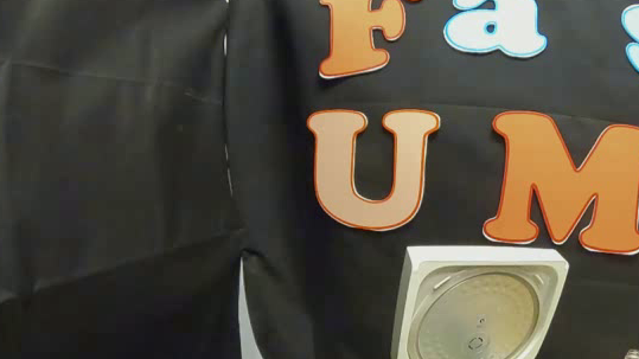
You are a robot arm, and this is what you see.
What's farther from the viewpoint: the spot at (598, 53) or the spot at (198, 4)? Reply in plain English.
The spot at (198, 4) is more distant.
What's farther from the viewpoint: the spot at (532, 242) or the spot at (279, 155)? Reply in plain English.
The spot at (279, 155) is more distant.
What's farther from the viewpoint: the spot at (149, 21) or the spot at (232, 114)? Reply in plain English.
The spot at (232, 114) is more distant.
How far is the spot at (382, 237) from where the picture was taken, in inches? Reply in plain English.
34.2 inches.
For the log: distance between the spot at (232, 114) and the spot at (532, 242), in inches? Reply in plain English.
It comes to 33.1 inches.
